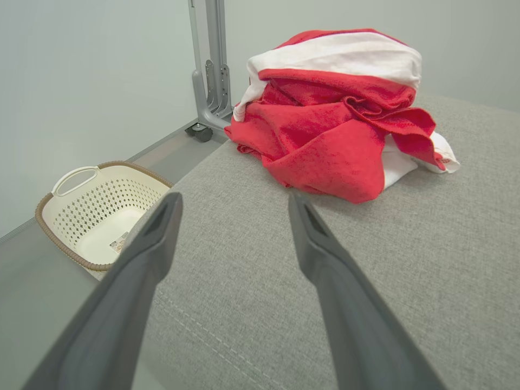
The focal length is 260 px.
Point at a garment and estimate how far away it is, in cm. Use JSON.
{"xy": [340, 114], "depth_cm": 21.1}
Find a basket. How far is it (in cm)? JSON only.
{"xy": [71, 209], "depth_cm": 62.3}
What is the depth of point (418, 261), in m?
0.19
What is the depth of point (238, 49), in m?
0.89
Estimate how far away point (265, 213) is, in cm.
23.8
